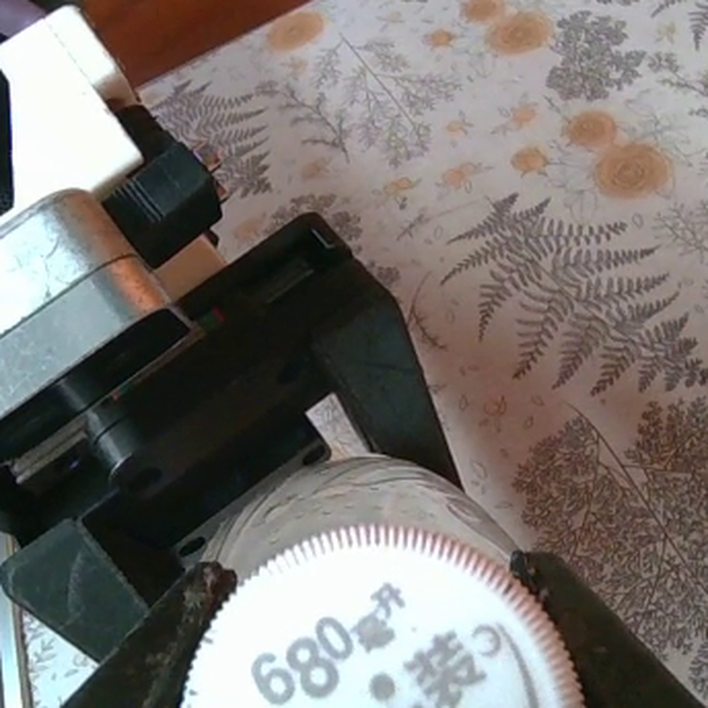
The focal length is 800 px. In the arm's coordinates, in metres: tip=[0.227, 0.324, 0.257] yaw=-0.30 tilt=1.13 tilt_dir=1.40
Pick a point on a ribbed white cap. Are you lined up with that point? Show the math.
Ribbed white cap: pixel (381, 682)
Spot straight below the gripper: (369, 596)
Error right in the image ~ 0.005 m
Error up in the image ~ -0.014 m
Image right, in the arm's axes = (cos(yaw), sin(yaw)) = (cos(-0.30), sin(-0.30)) = (0.955, -0.296)
Image up, in the arm's axes = (-sin(yaw), cos(yaw)) = (0.296, 0.955)
Move = error right * image right + error up * image up = 0.005 * (0.955, -0.296) + (-0.014) * (0.296, 0.955) = (0.001, -0.015) m
New position = tip + move = (0.227, 0.324) + (0.001, -0.015) = (0.228, 0.309) m
Length of the move = sqrt(0.001**2 + (-0.015)**2) = 0.015 m
Lined up (within 0.02 m)? 0.015 < 0.02, so yes
